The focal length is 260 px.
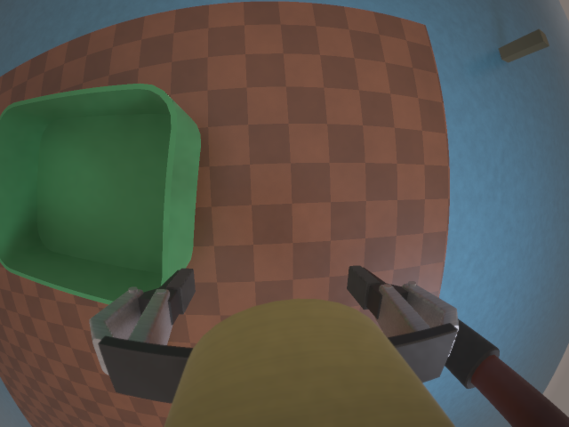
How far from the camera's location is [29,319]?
0.220 metres

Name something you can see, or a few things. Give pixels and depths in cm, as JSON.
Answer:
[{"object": "bin", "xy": [95, 189], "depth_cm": 21.5}]

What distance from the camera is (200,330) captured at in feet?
0.818

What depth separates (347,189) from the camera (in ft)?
0.816

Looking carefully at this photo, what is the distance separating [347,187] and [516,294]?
77.91 inches

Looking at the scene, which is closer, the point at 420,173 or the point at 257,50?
the point at 257,50

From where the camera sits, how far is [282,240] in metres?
0.247

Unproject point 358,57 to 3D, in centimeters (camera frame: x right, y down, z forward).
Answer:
(8.5, -16.7, 23.4)

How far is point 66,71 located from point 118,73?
87 millimetres

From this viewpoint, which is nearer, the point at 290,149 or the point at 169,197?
the point at 169,197

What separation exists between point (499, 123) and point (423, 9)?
0.753 meters

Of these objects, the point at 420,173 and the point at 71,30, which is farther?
the point at 71,30

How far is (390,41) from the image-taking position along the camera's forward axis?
236mm

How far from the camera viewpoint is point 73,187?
0.692 feet

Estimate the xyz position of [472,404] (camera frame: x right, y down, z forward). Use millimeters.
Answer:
(1709, 1623, 1363)

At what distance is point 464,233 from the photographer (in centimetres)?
109.0

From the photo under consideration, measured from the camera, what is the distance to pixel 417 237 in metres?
0.265

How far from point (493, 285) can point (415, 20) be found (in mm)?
1549
